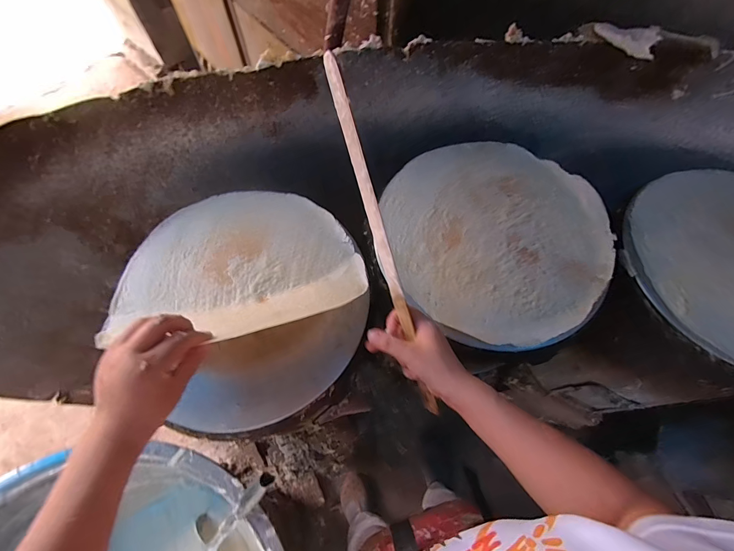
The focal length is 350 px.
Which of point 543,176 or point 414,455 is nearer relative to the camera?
point 543,176

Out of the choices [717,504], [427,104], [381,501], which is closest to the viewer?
[427,104]

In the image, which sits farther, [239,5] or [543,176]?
[239,5]

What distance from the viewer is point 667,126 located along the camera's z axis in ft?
2.329

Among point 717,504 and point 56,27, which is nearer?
point 717,504

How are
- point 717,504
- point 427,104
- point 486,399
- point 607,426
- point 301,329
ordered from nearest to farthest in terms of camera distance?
point 486,399 < point 301,329 < point 427,104 < point 717,504 < point 607,426

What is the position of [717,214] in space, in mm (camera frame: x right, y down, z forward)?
(607, -105, 604)

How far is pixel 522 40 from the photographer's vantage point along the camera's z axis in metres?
0.580

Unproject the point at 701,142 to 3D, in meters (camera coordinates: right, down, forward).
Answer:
(0.691, -0.274, 0.722)

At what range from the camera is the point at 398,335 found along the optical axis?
0.456m

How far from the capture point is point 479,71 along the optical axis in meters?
0.629

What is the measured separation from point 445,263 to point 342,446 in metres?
0.668

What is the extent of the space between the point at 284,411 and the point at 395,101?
22.86 inches

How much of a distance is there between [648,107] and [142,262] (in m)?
0.967

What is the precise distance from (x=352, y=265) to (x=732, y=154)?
2.707ft

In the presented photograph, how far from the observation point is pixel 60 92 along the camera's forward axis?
1.866m

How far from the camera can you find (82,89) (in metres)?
1.890

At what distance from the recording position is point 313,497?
3.713 feet

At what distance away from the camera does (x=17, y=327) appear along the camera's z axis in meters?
0.701

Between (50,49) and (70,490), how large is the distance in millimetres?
2588

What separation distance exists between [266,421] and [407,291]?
265 millimetres

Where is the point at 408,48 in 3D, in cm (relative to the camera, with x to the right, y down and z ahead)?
(7.0, -37.8, 58.2)

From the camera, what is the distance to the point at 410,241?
0.565m
